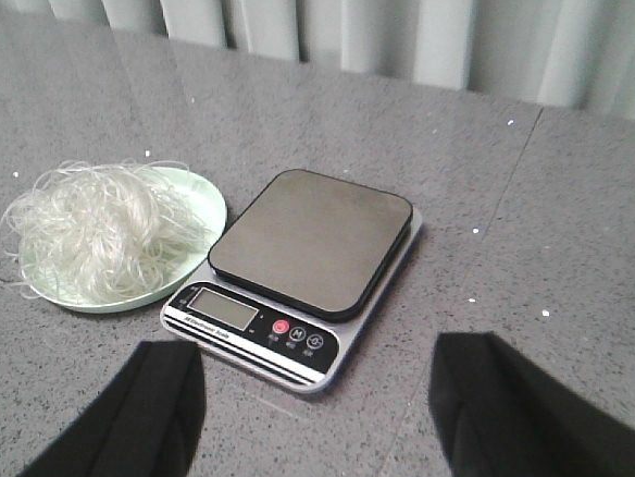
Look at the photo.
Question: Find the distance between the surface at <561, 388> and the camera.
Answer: 3.5 in

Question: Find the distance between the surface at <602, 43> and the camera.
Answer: 22.9 in

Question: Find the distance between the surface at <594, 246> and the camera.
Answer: 18.3 in

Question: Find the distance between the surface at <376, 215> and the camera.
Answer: 17.9 in

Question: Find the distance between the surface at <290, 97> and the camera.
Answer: 27.0 in

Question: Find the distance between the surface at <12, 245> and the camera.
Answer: 20.2 in

